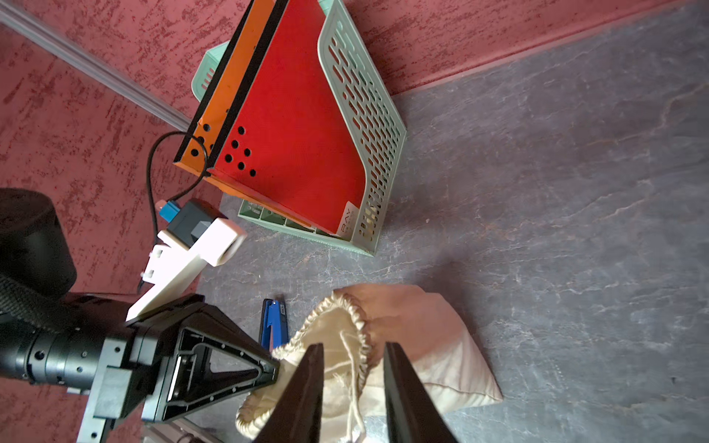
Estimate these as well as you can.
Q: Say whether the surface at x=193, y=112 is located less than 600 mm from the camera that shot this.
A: no
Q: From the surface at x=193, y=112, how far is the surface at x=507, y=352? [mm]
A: Approximately 919 mm.
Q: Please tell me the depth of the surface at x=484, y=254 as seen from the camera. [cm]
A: I'd estimate 38.2 cm.
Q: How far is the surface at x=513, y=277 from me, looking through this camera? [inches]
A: 13.9 in from the camera.
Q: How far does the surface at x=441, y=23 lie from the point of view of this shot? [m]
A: Close to 0.440 m.
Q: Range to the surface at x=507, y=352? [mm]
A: Looks like 332 mm.
